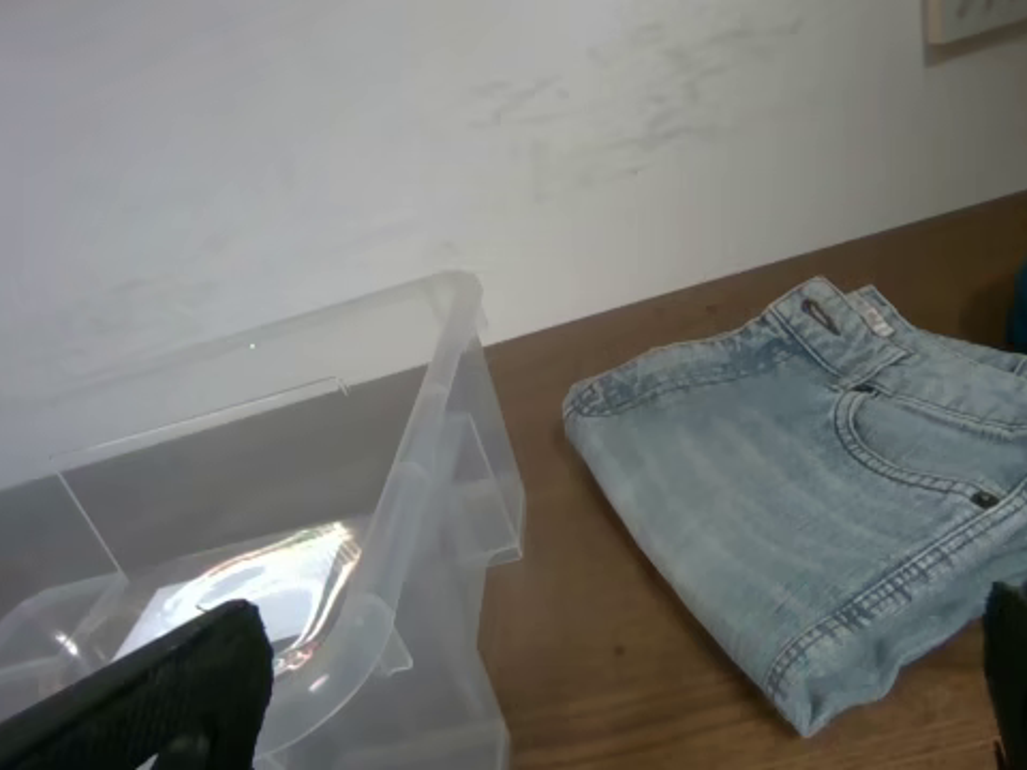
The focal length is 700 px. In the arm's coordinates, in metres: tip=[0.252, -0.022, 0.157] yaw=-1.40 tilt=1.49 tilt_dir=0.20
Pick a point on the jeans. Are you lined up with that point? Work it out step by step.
Jeans: pixel (833, 452)
Where the gripper would land if lowered straight down: below the picture
Error right in the picture ≈ 0.078 m
Error up in the picture ≈ 0.210 m
Picture right, in the arm's axes = (cos(yaw), sin(yaw)) = (cos(-1.40), sin(-1.40)) = (0.170, -0.985)
Picture up, in the arm's axes = (-sin(yaw), cos(yaw)) = (0.985, 0.170)
Move = error right × picture right + error up × picture up = 0.078 × (0.170, -0.985) + 0.210 × (0.985, 0.170) = (0.220, -0.041) m
Target = tip + move = (0.252, -0.022) + (0.220, -0.041) = (0.472, -0.063) m
Length of the move = √(0.220² + (-0.041)²) = 0.224 m
Lined up (within 0.02 m)? 0.224 ≥ 0.02, so no
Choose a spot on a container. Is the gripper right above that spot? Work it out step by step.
Container: pixel (272, 467)
Where the gripper would land if lowered straight down: below the picture
Error right in the picture ≈ -0.247 m
Error up in the picture ≈ 0.285 m
Picture right, in the arm's axes = (cos(yaw), sin(yaw)) = (cos(-1.40), sin(-1.40)) = (0.170, -0.985)
Picture up, in the arm's axes = (-sin(yaw), cos(yaw)) = (0.985, 0.170)
Move = error right × picture right + error up × picture up = -0.247 × (0.170, -0.985) + 0.285 × (0.985, 0.170) = (0.239, 0.292) m
Target = tip + move = (0.252, -0.022) + (0.239, 0.292) = (0.491, 0.270) m
Length of the move = √(0.239² + 0.292²) = 0.377 m
Lined up (within 0.02 m)? 0.377 ≥ 0.02, so no
